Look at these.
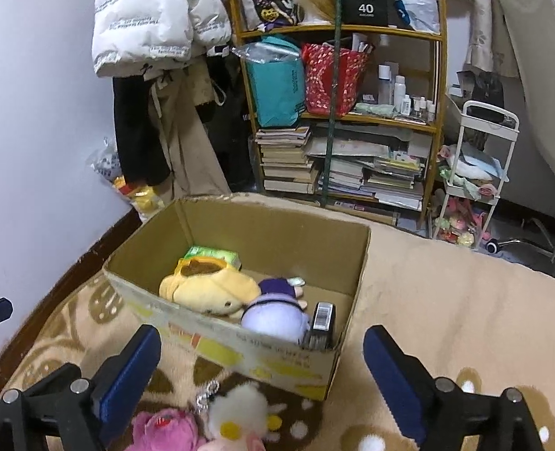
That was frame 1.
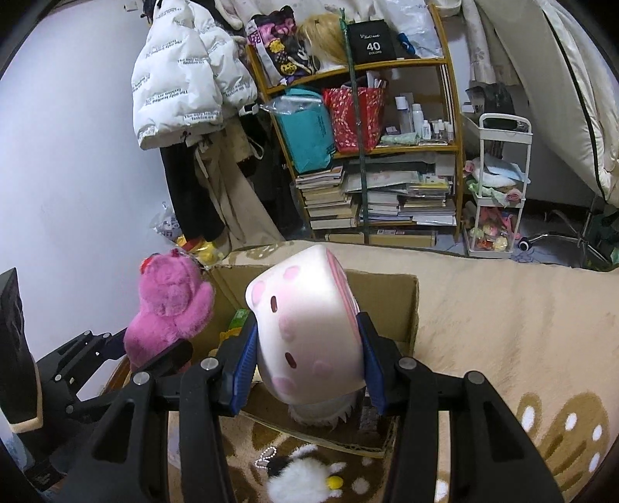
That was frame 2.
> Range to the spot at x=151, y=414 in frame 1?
20.9 cm
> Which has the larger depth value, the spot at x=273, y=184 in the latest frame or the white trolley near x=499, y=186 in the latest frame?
the spot at x=273, y=184 in the latest frame
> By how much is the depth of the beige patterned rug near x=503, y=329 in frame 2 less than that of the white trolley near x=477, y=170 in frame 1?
48.3 cm
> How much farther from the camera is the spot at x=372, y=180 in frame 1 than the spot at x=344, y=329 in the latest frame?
93.9 cm
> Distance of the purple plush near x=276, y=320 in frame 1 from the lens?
25.2 cm
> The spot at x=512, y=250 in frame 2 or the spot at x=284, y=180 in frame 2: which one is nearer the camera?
the spot at x=512, y=250 in frame 2
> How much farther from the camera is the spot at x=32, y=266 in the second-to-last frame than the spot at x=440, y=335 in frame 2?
53.2 cm
